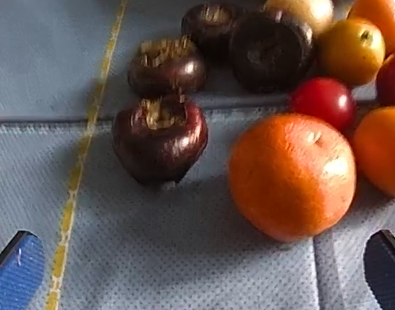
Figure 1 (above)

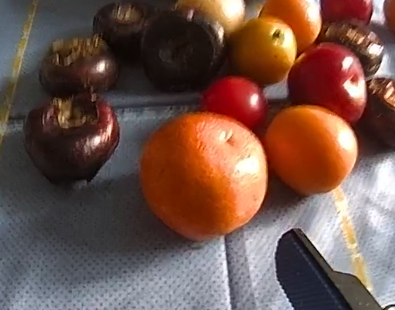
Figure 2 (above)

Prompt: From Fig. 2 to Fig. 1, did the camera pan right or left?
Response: left

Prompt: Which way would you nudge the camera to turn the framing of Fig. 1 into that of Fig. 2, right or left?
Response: right

